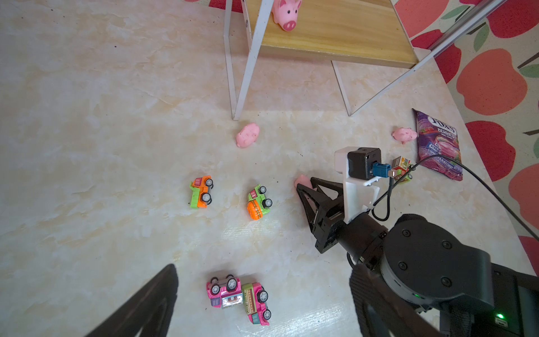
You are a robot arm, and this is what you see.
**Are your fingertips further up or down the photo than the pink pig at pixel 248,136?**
down

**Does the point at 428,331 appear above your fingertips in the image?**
nope

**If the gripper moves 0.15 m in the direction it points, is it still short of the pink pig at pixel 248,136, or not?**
yep

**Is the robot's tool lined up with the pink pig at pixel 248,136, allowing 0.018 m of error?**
nope

